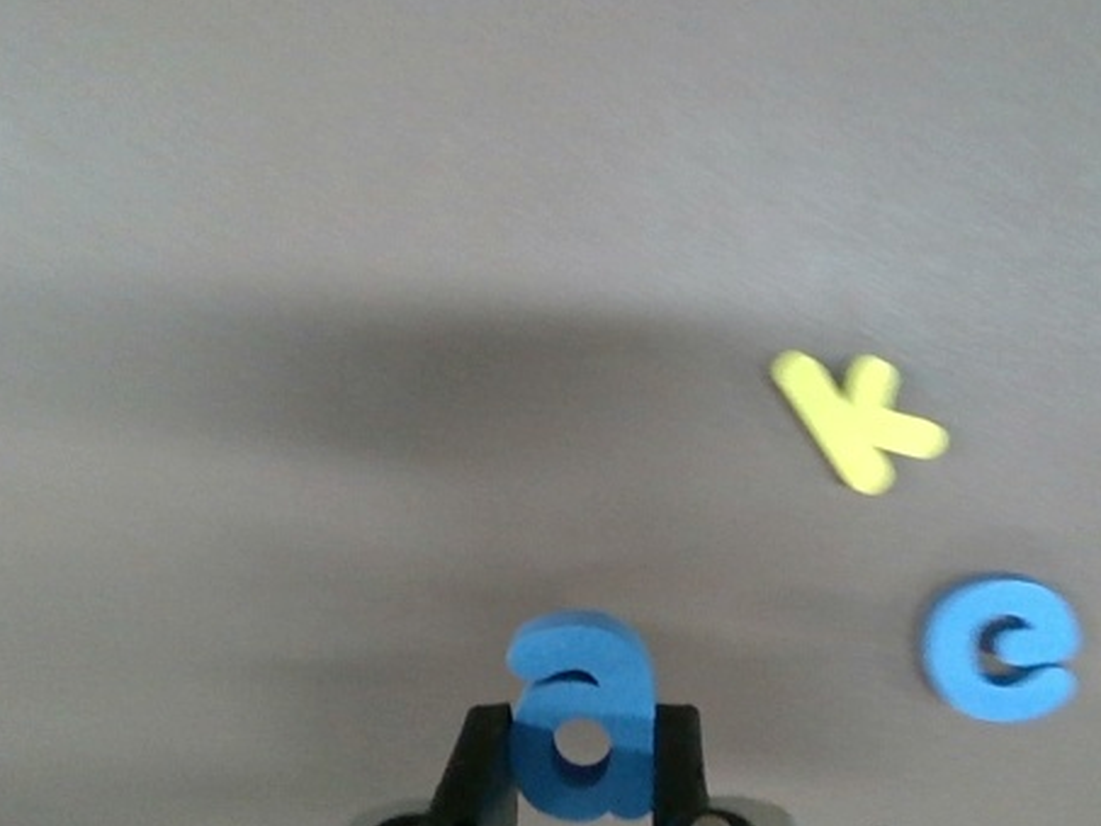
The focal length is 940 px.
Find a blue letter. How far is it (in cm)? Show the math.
Pixel: (582, 664)
Opposite edges: (580, 612), (585, 819)
Size in the image = √((585 - 580)² + (819 - 612)²) = 207 px
Physical size ≈ 3.3 cm
Depth = focal length × physical size / size in the image = 940 × 3.3 / 207 = 15.0 cm
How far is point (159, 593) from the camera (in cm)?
20.8
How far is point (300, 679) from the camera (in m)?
0.209
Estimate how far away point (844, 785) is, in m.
0.209
